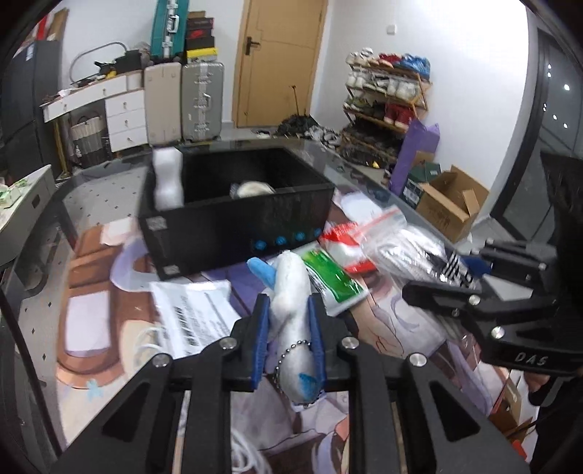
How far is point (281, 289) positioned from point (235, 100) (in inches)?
96.22

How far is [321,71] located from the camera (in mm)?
2026

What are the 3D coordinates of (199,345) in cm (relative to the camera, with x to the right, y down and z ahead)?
(-5.8, 6.5, 12.3)

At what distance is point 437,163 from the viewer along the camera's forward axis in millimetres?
1196

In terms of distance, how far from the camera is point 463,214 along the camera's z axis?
92.6cm

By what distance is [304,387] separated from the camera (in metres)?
0.085

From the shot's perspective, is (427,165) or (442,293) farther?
(427,165)

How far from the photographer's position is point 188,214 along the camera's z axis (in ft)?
0.505

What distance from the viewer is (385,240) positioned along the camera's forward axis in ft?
0.454

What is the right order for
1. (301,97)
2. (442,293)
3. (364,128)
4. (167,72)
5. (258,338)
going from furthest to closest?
1. (301,97)
2. (364,128)
3. (167,72)
4. (442,293)
5. (258,338)

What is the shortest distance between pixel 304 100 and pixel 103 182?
7.387 feet

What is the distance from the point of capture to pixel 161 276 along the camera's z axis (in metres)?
0.177

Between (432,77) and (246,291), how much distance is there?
5.841 feet

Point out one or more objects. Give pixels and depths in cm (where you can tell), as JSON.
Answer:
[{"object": "bead chain", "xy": [288, 349]}, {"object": "small white plush toy", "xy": [292, 292], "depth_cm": 11.6}]

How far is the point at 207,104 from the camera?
4.771 ft

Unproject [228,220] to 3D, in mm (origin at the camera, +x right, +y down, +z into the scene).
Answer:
(-50, -17, 175)

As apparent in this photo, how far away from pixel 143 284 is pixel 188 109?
1.799 metres

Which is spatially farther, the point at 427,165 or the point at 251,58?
the point at 251,58
